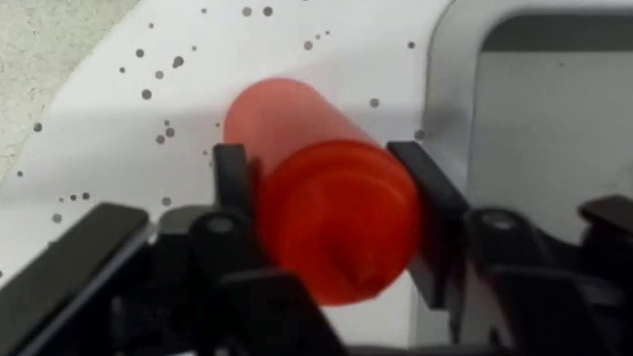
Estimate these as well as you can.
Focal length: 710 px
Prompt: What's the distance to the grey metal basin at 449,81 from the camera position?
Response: Around 22.5 centimetres.

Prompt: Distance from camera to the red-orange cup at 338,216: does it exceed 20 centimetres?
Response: No.

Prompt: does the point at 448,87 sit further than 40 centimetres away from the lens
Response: No.

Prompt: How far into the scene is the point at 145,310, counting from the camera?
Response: Around 11.4 centimetres.

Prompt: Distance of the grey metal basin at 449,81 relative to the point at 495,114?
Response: Around 7.8 centimetres.

